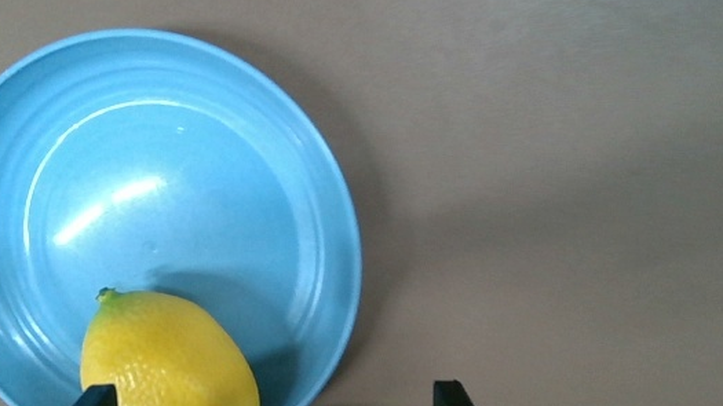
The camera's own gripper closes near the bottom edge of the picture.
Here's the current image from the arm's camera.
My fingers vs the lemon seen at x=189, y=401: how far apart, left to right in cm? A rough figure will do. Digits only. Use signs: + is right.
-4

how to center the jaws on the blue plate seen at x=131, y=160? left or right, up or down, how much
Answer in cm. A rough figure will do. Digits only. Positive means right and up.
-7, 7

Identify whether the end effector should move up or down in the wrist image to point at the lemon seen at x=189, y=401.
down

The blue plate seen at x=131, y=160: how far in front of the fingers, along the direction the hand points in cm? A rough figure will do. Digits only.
9

